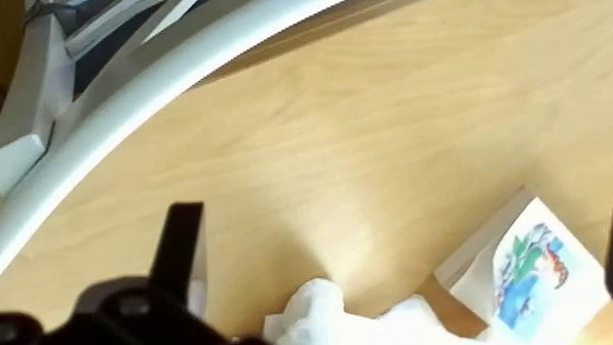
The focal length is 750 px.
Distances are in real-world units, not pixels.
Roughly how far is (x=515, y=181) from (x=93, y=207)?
41.3 centimetres

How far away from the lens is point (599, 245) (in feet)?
2.853

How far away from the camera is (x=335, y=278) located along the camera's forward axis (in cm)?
74.3

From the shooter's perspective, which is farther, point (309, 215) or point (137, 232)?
point (309, 215)

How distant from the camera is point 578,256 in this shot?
0.791 meters

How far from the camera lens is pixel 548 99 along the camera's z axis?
729mm

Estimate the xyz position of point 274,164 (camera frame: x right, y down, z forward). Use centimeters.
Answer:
(-2.8, -0.7, 65.3)

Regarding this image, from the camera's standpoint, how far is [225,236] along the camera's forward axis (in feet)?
2.200

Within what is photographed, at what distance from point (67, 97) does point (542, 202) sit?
48.7cm

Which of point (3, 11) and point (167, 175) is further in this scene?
point (3, 11)

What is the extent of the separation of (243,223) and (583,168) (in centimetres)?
36.7

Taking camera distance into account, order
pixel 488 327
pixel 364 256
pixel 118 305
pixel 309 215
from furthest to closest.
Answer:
pixel 488 327 → pixel 364 256 → pixel 309 215 → pixel 118 305

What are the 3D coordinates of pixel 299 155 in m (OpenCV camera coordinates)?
(-0.007, -0.015, 0.658)

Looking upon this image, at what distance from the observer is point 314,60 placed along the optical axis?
619 millimetres

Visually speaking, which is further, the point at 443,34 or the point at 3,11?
the point at 3,11

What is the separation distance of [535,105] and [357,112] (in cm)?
18.6

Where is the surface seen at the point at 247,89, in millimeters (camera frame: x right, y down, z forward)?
(-48, -67, 608)

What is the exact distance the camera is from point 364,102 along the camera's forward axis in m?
0.657

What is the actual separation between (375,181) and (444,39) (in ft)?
0.470

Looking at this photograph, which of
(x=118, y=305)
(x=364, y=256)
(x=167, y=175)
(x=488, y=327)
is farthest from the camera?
(x=488, y=327)

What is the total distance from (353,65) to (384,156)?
10.0 centimetres

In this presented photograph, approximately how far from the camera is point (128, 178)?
1.988 feet

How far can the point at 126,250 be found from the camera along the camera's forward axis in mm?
640
